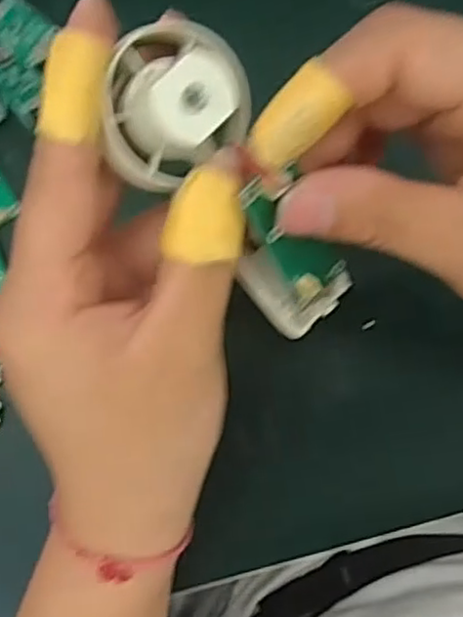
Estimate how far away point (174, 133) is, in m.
0.166
